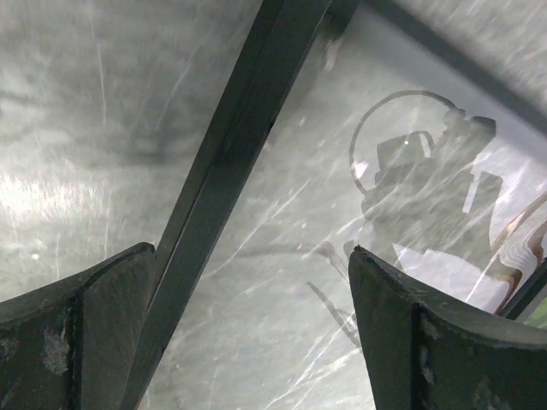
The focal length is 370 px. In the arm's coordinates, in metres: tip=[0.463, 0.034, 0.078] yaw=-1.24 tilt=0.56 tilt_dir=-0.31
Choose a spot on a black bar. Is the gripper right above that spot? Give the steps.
Black bar: at (280, 40)
Where the gripper would land: (217, 196)
Error right in the image ≈ 0.030 m
Error up in the image ≈ 0.076 m
Image right, in the arm's axes = (cos(yaw), sin(yaw)) = (cos(-1.24), sin(-1.24)) = (0.325, -0.946)
Image up, in the arm's axes = (-sin(yaw), cos(yaw)) = (0.946, 0.325)
Move = error right × image right + error up × image up = 0.030 × (0.325, -0.946) + 0.076 × (0.946, 0.325) = (0.082, -0.004) m
Goal = tip + move = (0.463, 0.034) + (0.082, -0.004) = (0.545, 0.030) m
Length of the move = √(0.082² + (-0.004)²) = 0.082 m
Lined up (within 0.02 m)? 0.082 ≥ 0.02, so no
